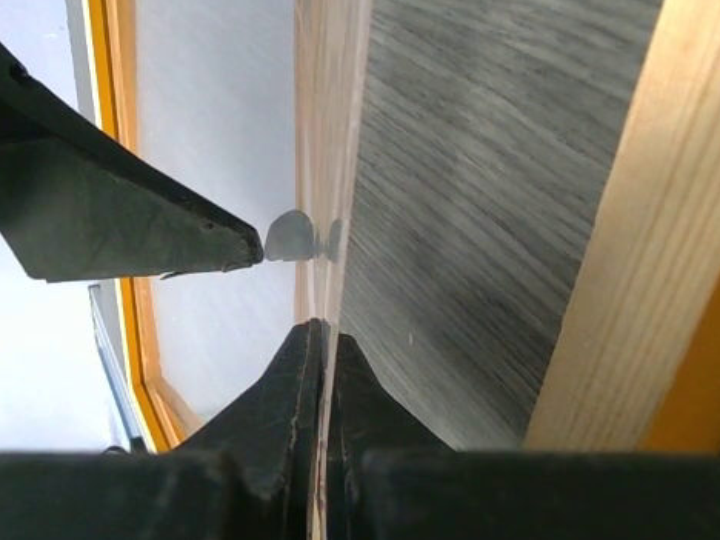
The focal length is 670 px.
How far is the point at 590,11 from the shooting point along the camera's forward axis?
0.298ft

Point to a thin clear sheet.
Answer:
[334, 82]

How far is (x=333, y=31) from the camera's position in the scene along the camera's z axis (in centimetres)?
15.0

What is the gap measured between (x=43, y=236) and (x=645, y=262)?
17.4 centimetres

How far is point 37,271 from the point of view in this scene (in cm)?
20.3

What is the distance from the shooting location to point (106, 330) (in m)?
0.659

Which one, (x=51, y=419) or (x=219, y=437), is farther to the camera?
(x=51, y=419)

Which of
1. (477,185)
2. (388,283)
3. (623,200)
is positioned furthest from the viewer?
(388,283)

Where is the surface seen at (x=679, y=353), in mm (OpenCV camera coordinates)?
(33, 8, 69)

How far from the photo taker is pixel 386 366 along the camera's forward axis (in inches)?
6.38

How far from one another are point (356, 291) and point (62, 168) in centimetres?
8.6

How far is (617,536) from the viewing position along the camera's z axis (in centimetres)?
3.2

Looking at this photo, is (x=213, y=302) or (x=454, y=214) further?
(x=213, y=302)

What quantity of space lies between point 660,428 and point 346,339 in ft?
0.236

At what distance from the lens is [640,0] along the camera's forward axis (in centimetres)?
8.4

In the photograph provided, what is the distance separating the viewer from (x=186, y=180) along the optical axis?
11.21 inches

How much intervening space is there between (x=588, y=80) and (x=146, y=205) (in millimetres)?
129

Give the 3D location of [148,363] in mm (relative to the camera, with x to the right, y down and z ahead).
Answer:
(-138, 61, 429)
